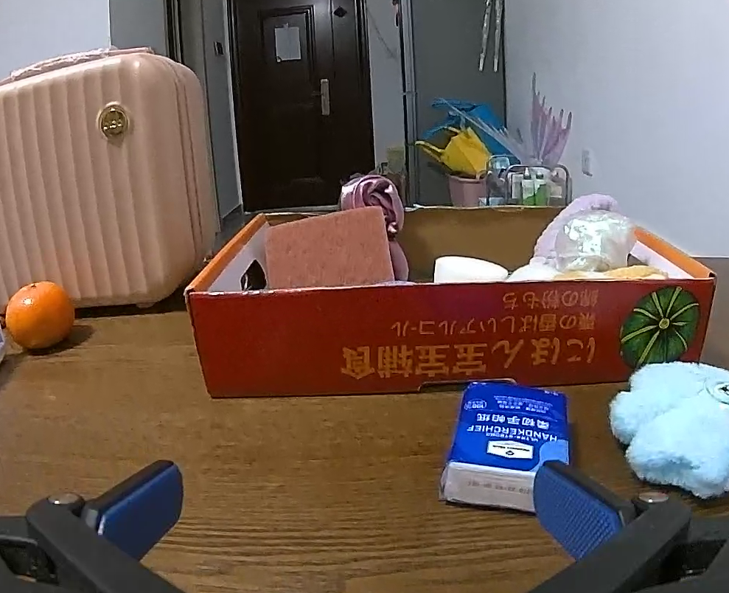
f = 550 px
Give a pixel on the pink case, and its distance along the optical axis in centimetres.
(61,184), 43.8cm
